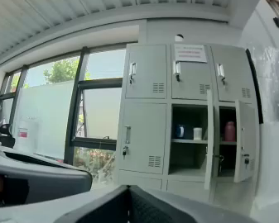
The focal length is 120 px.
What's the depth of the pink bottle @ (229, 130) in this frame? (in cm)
Roughly 74.1 cm from the viewpoint.

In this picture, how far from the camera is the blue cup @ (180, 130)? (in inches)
The depth is 30.0 in.

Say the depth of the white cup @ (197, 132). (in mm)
That's 755 mm.

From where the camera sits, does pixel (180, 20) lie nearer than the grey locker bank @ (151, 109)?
no

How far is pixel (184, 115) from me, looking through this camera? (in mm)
Maybe 1070 mm.

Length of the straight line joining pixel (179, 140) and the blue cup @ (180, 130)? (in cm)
Best guess: 6.0 cm.

